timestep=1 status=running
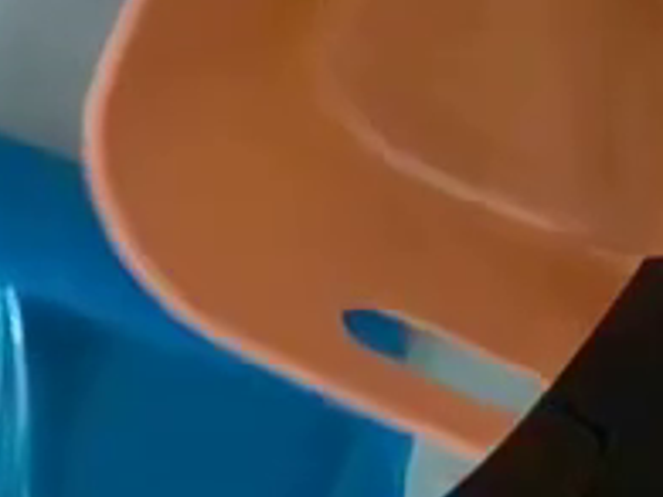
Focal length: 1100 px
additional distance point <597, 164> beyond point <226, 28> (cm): 4.1
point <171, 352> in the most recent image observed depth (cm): 28.5
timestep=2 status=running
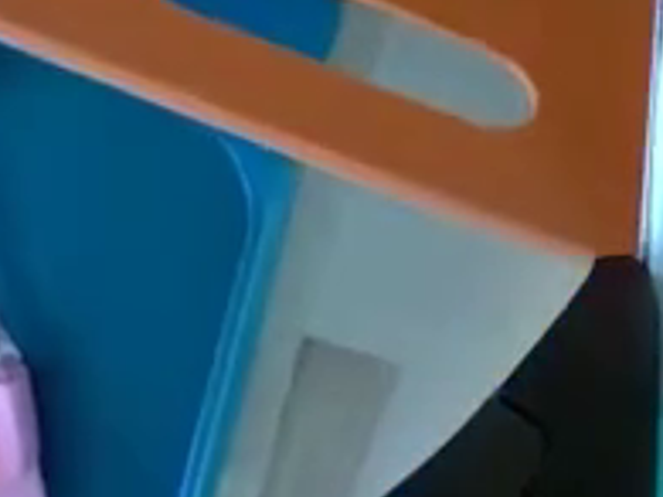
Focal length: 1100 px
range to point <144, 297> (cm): 25.9
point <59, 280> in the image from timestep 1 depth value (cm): 20.7
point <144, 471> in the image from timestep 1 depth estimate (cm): 29.7
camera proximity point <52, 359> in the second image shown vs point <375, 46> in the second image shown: point <375, 46> in the second image shown
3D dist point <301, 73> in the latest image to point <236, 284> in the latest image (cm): 13.2
